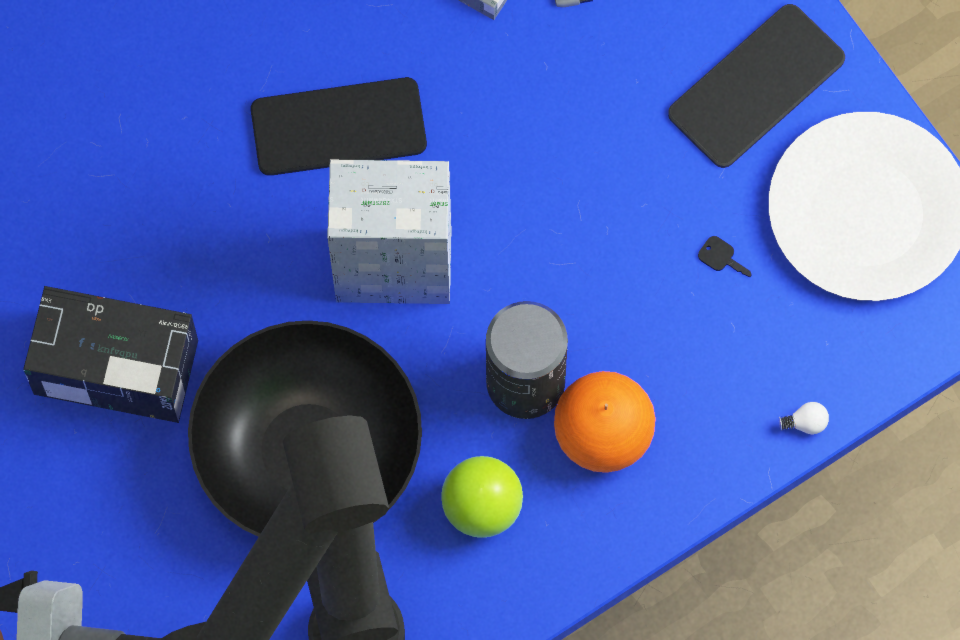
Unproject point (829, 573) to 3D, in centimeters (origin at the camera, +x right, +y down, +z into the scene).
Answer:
(35.4, 25.7, 371.5)

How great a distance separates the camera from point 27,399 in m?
3.057

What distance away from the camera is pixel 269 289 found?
3086mm

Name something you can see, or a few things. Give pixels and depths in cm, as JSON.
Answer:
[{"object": "bulb", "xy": [806, 419], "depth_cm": 302.3}, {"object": "key", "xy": [720, 256], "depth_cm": 308.9}]

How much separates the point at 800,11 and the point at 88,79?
615 mm

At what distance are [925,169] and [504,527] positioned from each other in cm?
48.0

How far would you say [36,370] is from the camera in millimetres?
2988

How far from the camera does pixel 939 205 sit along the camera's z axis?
3.095m

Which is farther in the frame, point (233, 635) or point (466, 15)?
point (466, 15)

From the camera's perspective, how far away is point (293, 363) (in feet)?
9.996

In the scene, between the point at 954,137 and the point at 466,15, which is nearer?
the point at 466,15

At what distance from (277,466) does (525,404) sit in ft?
0.701

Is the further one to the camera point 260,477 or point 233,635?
point 260,477

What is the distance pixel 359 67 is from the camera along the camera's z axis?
123.90 inches

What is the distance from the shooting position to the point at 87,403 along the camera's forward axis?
3049 mm

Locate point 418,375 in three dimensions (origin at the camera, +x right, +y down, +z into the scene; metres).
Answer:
(-0.051, 0.046, 3.062)

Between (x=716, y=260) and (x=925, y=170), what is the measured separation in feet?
0.638

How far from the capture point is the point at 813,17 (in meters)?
3.159
